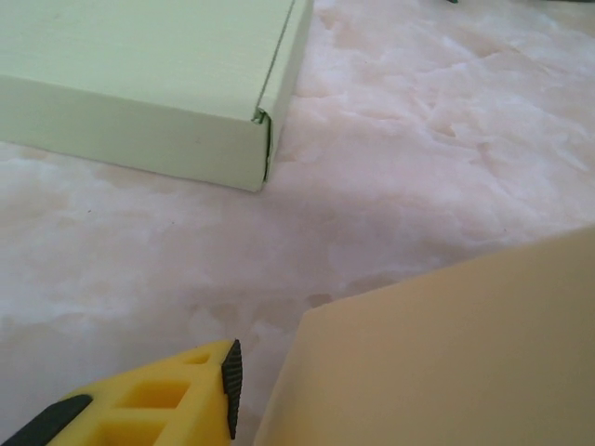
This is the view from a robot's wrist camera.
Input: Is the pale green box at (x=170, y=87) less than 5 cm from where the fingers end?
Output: no
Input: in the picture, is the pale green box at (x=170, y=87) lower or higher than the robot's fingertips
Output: higher
